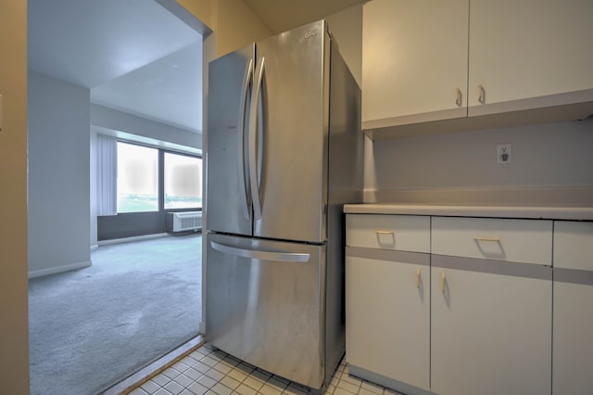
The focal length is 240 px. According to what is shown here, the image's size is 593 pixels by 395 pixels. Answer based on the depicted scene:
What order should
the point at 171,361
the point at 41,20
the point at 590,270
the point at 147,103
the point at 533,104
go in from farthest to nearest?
the point at 147,103 → the point at 41,20 → the point at 171,361 → the point at 533,104 → the point at 590,270

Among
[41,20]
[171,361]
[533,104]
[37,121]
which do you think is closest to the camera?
[533,104]

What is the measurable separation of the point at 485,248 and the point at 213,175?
145 cm

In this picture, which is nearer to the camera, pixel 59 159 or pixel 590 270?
pixel 590 270

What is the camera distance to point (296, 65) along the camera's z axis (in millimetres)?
1190

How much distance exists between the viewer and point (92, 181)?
4.36 meters

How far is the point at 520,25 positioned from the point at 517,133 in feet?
1.90

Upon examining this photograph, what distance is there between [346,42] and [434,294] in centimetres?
194

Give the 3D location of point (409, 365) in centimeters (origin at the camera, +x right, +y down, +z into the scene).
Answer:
(54, 81, 115)

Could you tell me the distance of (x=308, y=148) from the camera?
3.85 feet

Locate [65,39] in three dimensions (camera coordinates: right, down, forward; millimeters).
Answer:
(-2253, -1539, 2330)

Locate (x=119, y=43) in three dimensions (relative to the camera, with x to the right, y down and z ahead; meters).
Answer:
(-1.75, -1.53, 2.38)

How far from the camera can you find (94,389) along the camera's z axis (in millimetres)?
1216

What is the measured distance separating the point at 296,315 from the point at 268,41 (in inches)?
56.2

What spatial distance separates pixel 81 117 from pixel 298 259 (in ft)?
12.6

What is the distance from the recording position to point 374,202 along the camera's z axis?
1.83 metres

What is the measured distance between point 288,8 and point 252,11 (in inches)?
11.7

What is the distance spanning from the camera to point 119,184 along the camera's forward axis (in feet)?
15.9

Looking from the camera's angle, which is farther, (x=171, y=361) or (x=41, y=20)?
(x=41, y=20)

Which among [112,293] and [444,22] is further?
[112,293]

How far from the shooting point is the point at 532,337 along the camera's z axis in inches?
37.2

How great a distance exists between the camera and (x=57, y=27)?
2.16 meters

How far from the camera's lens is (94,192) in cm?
440
